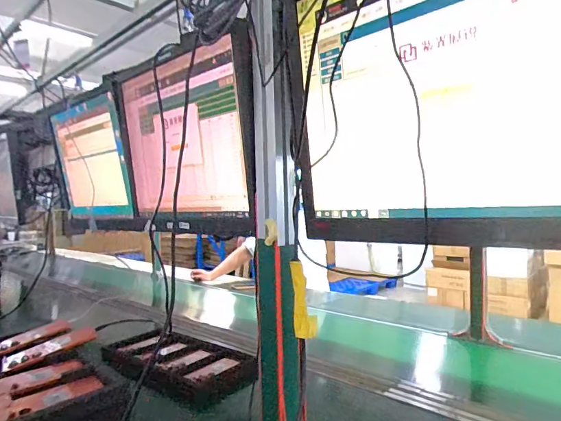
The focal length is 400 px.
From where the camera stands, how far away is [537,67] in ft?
1.111

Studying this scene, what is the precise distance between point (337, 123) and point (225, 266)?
1.887 meters

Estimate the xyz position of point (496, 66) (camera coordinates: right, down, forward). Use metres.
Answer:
(0.195, -0.129, 0.357)

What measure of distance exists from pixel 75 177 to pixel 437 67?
916 mm

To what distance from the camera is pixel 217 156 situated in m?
0.641

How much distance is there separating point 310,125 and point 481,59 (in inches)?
8.00

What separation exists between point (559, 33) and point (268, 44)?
347 mm

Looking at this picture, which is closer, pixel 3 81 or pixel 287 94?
pixel 287 94

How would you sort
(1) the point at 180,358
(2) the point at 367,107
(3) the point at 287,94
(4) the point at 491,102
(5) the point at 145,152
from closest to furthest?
(4) the point at 491,102 → (2) the point at 367,107 → (3) the point at 287,94 → (5) the point at 145,152 → (1) the point at 180,358

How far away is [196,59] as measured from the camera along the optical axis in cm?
60.9

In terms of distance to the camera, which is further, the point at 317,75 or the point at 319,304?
the point at 319,304

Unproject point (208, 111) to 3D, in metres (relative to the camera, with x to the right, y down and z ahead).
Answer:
(-0.117, -0.160, 0.642)

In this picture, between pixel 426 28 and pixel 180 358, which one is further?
pixel 180 358

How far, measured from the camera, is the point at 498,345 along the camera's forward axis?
1.215 m

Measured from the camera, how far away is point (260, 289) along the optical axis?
0.574 m

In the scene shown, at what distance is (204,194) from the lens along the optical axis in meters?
0.655

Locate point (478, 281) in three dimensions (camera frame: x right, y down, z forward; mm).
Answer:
(597, 214, 1197)

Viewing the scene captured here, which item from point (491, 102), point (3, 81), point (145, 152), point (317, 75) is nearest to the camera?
point (491, 102)

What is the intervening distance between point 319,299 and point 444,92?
6.094 ft

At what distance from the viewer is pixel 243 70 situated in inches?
22.40

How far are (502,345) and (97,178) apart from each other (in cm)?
125.1

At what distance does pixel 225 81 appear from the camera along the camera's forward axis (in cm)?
62.0

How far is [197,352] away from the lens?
1216 millimetres
